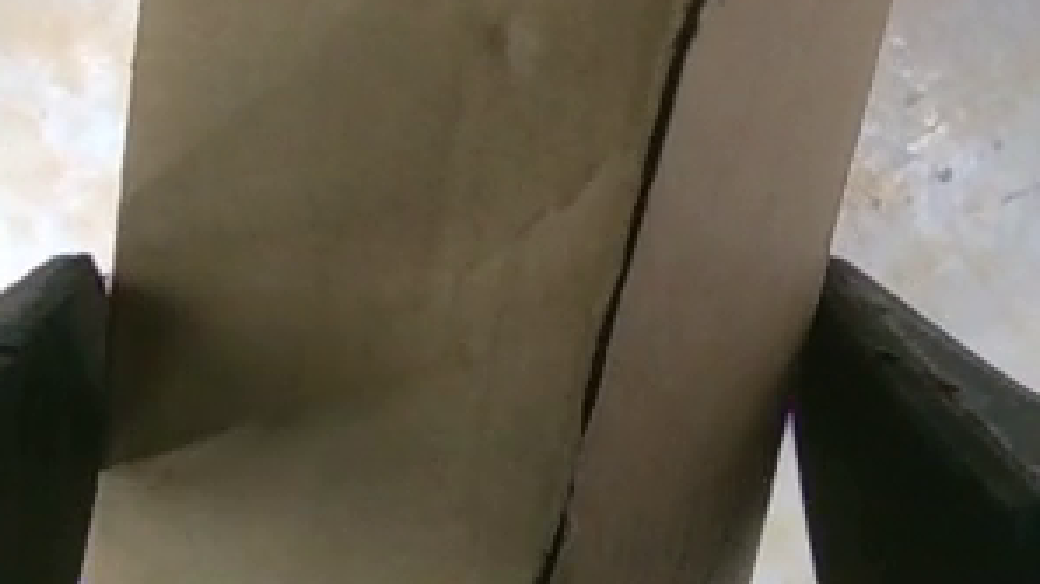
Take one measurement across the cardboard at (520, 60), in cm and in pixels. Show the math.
Real size ≈ 6.6 cm
Edges: (144, 17), (861, 99)
Size in the image = sqrt((861 - 144)^2 + (99 - 17)^2) = 722 px
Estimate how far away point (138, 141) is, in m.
0.13
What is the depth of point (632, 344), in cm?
12.4
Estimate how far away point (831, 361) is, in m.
0.13
